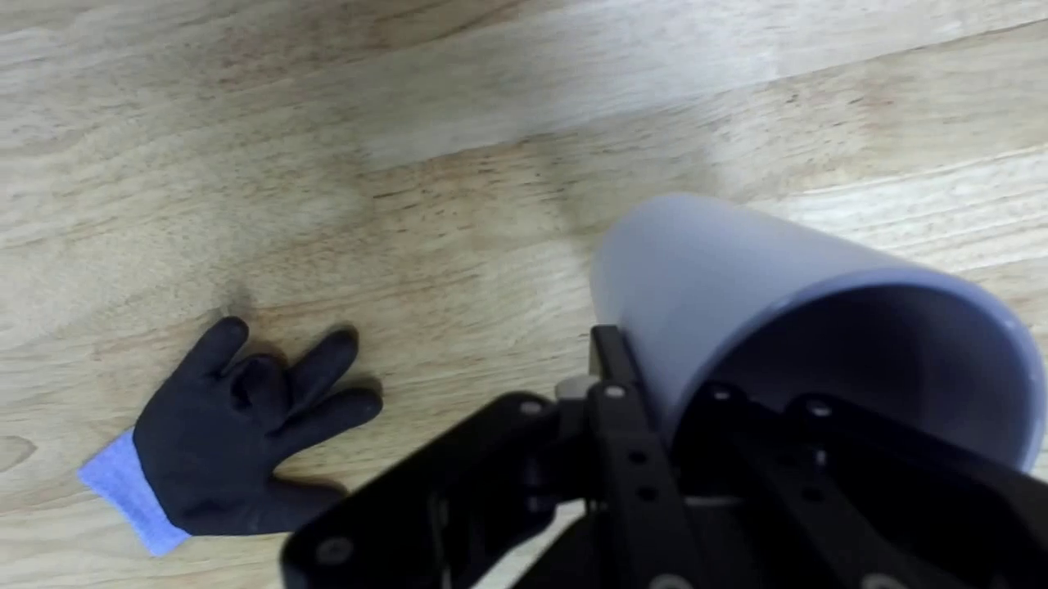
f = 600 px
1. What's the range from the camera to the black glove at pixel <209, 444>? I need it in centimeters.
32.5
